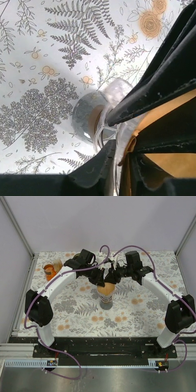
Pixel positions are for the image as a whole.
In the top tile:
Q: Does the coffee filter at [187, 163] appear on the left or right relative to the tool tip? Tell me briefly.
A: Right.
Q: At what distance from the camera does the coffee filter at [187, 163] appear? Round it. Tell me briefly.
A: 0.15 meters from the camera.
